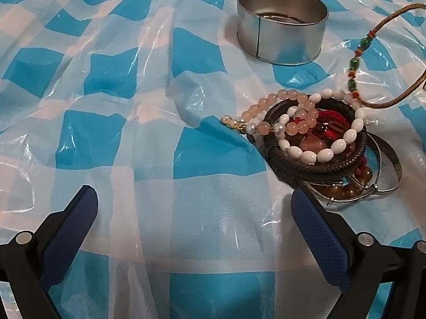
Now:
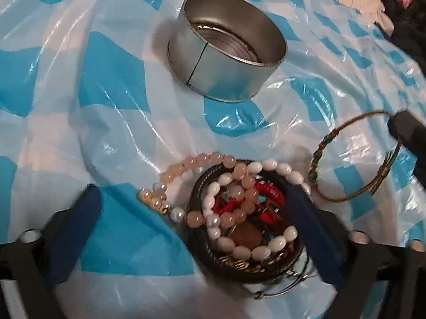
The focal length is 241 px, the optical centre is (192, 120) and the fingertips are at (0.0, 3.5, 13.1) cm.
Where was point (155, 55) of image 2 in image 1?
[228, 41]
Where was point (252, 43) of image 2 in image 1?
[300, 17]
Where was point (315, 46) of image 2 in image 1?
[363, 12]
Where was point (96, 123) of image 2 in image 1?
[187, 84]
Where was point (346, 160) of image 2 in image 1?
[413, 102]
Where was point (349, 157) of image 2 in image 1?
[415, 99]
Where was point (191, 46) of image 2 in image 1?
[251, 25]
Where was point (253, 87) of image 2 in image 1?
[309, 48]
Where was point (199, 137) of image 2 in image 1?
[271, 88]
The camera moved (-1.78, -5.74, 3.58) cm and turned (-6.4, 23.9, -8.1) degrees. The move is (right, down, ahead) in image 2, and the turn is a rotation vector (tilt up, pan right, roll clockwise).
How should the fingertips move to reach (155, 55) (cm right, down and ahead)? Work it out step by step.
Same point in image 1: (228, 41)
Lens distortion: small
Corrected for the turn = (228, 41) rotated by (6.4, -23.9, 8.1) degrees = (139, 7)
Parallax in y = 7 − 55 = -48 px
Pixels from centre = 7 − 120 = -113 px
Depth = (focal length × move down − pixels from centre × move ahead) / parallax = (241 × (-5.74) − (-113) × 3.58) / (-48) = (-1383.34 − (-404.54)) / (-48) = -978.8 / (-48) = 20.4 cm
Right of the camera ≈ -3.2 cm
Down from the camera ≈ -5.7 cm
From the fingertips = (right, down, depth) − fingertips = (-3.2, -5.7, 20.4) − (0.0, 3.5, 13.1) = (-3.2, -9.2, 7.3) cm
If I closed now, would that point be between the fingertips? no
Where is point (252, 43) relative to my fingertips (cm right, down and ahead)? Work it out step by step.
Same point in image 1: (300, 17)
Lens distortion: too large to triangulate
Estimated depth ≈ 22.9 cm
Right of the camera ≈ 6.1 cm
Down from the camera ≈ -7.9 cm
From the fingertips = (right, down, depth) − fingertips = (6.1, -7.9, 22.9) − (0.0, 3.5, 13.1) = (6.1, -11.4, 9.8) cm
If I closed now, would that point be between the fingertips? no
